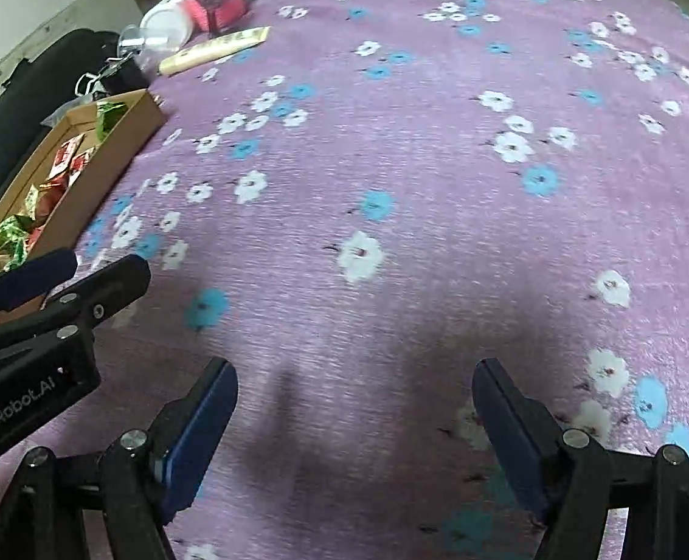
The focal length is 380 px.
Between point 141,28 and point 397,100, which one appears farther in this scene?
point 141,28

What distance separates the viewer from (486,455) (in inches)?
4.68

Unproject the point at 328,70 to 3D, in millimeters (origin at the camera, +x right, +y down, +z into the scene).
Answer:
(-15, -180, 286)

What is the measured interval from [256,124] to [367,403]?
0.727 feet

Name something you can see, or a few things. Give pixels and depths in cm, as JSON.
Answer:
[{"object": "tray", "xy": [73, 198], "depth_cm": 24.2}]

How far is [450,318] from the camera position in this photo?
5.95 inches

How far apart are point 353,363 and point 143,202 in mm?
203

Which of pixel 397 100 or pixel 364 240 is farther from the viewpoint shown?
pixel 397 100

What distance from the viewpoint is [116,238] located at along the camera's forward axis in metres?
0.233

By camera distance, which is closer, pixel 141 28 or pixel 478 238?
pixel 478 238

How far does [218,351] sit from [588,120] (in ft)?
0.845

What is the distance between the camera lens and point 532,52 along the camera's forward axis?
0.239 meters

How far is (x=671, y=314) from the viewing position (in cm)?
11.9

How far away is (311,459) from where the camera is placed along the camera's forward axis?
0.135m

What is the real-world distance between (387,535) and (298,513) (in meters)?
0.035

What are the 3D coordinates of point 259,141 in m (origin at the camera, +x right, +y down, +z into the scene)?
(-0.061, -0.099, 0.251)

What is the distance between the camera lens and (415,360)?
0.146 metres

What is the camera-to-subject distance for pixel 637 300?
0.419 ft
